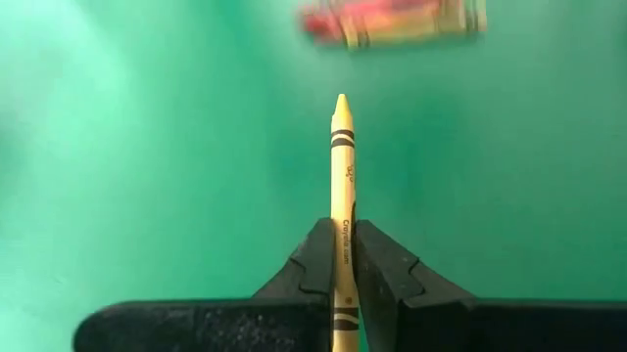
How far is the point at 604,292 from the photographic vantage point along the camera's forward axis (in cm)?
11.0

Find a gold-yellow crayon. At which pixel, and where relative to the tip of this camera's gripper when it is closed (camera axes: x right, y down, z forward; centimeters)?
[341, 155], offset (-0.2, -2.7, -0.3)

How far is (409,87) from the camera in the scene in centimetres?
16.1

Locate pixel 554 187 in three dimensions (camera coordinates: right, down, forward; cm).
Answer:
(9.7, 0.3, 12.9)

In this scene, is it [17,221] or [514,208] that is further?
[17,221]

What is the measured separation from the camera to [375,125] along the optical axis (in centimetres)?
15.4

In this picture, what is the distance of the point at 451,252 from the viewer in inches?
4.82

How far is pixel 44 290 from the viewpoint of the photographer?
138mm

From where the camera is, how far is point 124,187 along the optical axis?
15.7 cm

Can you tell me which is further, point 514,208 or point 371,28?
point 371,28

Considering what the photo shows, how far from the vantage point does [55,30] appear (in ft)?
0.746

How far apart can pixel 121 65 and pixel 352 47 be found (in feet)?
0.478

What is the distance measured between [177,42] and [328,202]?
15.1cm

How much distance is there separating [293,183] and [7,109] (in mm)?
193

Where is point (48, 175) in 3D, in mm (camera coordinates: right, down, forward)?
(-142, -2, 167)

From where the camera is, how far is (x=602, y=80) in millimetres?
148

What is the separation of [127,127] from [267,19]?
10.7cm

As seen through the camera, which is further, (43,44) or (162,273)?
(43,44)
